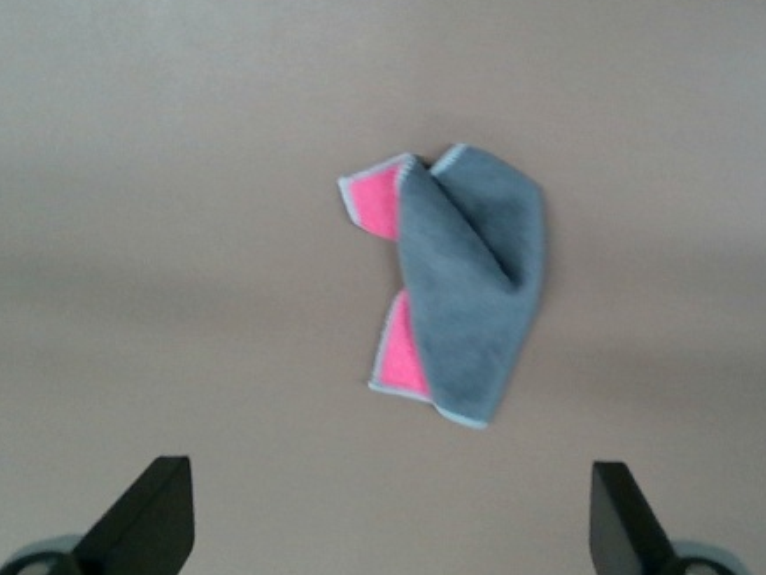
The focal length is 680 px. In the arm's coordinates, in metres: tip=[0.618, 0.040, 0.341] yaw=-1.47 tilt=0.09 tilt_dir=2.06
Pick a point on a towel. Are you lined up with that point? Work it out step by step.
Towel: at (463, 218)
Where the gripper would land: (459, 249)
Error right in the image ≈ 0.002 m
Error up in the image ≈ 0.019 m
Image right, in the arm's axes = (cos(yaw), sin(yaw)) = (cos(-1.47), sin(-1.47)) = (0.101, -0.995)
Image up, in the arm's axes = (-sin(yaw), cos(yaw)) = (0.995, 0.101)
Move = error right * image right + error up * image up = 0.002 * (0.101, -0.995) + 0.019 * (0.995, 0.101) = (0.019, 0.000) m
New position = tip + move = (0.618, 0.040) + (0.019, 0.000) = (0.637, 0.040) m
Length of the move = sqrt(0.019^2 + 0.000^2) = 0.019 m
Lined up (within 0.02 m)? 0.019 < 0.02, so yes
